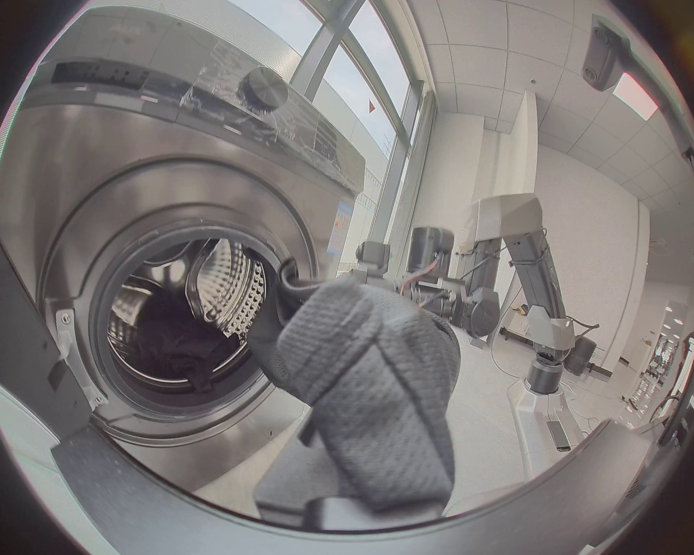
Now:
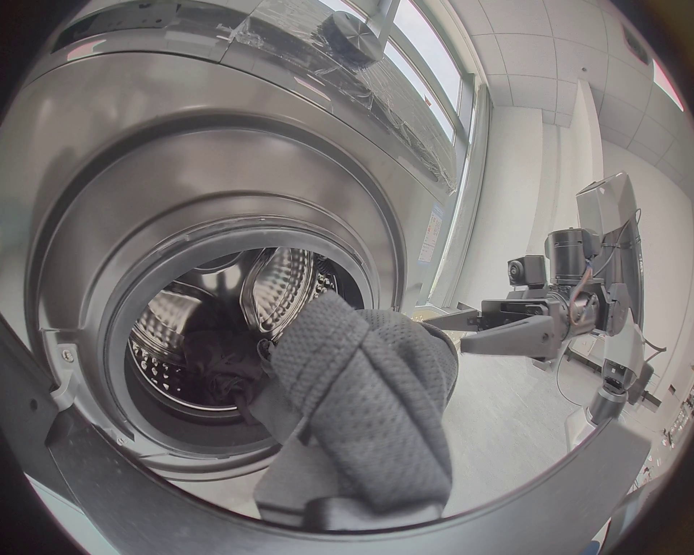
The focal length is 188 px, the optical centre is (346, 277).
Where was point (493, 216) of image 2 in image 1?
[429, 213]
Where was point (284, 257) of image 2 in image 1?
[225, 253]
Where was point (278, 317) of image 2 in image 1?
[221, 308]
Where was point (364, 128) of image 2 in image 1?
[271, 156]
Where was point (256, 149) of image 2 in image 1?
[198, 177]
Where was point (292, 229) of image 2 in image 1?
[221, 227]
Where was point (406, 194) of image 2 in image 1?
[310, 199]
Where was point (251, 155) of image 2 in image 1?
[195, 181]
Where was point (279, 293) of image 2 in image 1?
[221, 286]
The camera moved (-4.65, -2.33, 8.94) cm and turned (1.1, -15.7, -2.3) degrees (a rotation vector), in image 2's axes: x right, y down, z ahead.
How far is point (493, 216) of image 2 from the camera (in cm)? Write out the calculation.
Match in image 1: (429, 213)
Lens distortion: too large to triangulate
Depth ~ 177.4 cm
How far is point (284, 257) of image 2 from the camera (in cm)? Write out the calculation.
Match in image 1: (225, 253)
Lens distortion: too large to triangulate
Depth ~ 48.9 cm
